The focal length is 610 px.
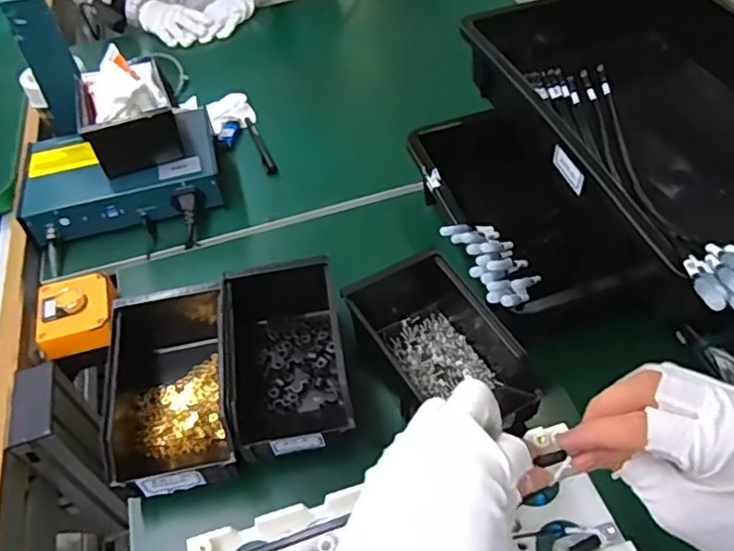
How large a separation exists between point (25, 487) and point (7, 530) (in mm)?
46

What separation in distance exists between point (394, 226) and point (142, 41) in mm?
687

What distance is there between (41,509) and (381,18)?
1024 millimetres

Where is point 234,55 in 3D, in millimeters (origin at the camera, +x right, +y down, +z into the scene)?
(-223, -370, 1023)

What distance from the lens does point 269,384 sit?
576mm

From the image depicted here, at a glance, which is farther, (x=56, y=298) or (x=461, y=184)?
(x=461, y=184)

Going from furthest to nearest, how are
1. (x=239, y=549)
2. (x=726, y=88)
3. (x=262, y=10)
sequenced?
(x=262, y=10) → (x=726, y=88) → (x=239, y=549)

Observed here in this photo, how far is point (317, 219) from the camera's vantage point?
704 millimetres

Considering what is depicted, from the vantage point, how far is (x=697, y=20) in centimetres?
71.6

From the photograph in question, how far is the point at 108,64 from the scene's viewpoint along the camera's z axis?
0.753 m

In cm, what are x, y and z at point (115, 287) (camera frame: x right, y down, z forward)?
(-28.4, 1.4, 68.4)

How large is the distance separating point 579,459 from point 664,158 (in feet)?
1.359

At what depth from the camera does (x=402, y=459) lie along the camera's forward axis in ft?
1.031

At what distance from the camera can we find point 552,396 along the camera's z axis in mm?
567

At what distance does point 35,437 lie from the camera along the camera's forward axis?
1.738 ft

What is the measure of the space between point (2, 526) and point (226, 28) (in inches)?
33.67

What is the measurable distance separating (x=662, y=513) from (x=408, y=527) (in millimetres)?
140

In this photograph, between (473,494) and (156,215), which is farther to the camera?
(156,215)

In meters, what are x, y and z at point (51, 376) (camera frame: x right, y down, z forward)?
(-0.295, 0.094, 0.565)

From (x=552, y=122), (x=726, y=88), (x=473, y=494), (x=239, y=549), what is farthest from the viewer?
(x=726, y=88)

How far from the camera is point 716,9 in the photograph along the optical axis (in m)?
0.693

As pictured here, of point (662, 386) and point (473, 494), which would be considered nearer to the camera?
point (473, 494)

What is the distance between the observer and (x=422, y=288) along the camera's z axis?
63.4 centimetres
